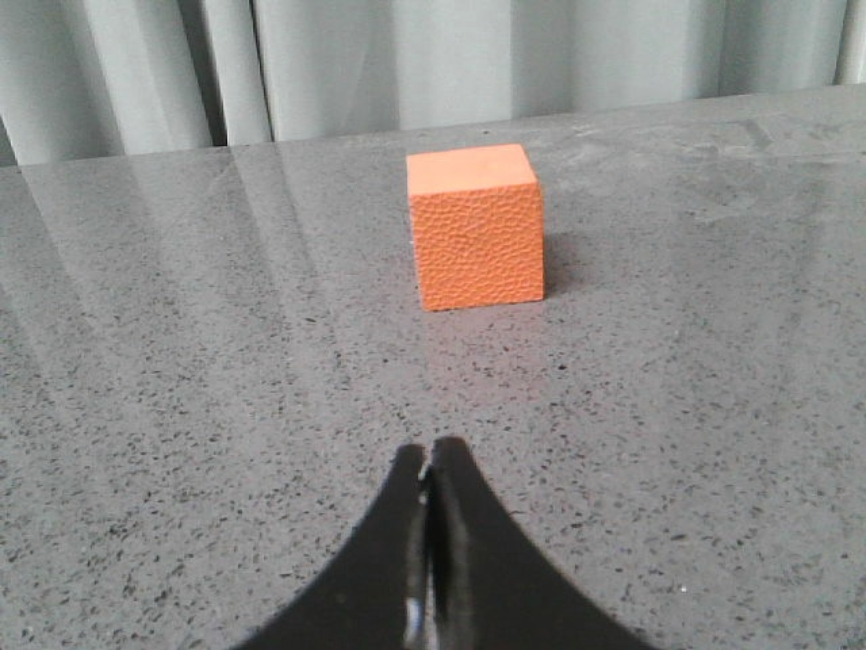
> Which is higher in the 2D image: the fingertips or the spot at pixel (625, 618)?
the fingertips
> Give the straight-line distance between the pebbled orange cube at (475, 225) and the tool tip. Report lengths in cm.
roughly 19.6 cm
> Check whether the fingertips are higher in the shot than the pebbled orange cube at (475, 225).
no
